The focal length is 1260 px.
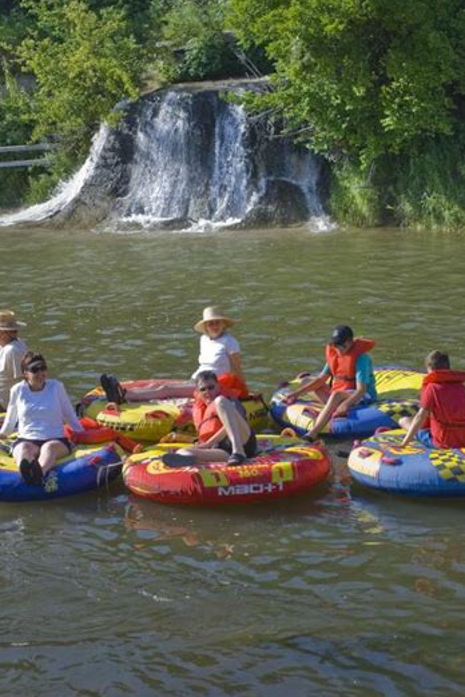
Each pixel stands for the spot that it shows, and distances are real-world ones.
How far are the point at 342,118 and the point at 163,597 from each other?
61.1 ft

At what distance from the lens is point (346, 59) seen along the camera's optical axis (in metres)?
25.3

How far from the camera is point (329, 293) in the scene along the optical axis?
19559mm

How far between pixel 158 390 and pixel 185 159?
16901 mm

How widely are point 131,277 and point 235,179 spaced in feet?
24.5

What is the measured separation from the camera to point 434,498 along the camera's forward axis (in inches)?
417

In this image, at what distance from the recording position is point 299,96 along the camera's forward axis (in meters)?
26.3

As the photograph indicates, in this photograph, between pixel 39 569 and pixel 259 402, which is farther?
pixel 259 402

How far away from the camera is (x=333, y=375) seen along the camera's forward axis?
12.8 metres

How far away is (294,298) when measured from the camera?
19251 millimetres

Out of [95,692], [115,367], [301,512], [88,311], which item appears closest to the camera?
[95,692]

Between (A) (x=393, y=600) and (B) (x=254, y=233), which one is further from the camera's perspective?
(B) (x=254, y=233)

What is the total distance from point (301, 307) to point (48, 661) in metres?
11.1

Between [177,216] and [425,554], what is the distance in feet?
65.6

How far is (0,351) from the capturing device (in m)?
12.9

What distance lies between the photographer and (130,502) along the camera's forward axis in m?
10.9

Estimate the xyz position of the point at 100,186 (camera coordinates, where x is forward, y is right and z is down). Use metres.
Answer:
(29.80, -3.12, -3.85)

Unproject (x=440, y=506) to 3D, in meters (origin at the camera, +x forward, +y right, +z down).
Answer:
(10.53, 1.71, 1.30)

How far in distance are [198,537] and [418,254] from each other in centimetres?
1378

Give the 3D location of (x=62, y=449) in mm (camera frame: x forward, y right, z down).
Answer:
(11164, -1504, 890)

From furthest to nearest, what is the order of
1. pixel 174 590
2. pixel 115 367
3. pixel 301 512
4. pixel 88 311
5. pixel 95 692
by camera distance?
pixel 88 311 > pixel 115 367 > pixel 301 512 > pixel 174 590 > pixel 95 692

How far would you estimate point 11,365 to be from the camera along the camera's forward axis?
42.1 feet

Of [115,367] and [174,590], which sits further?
[115,367]
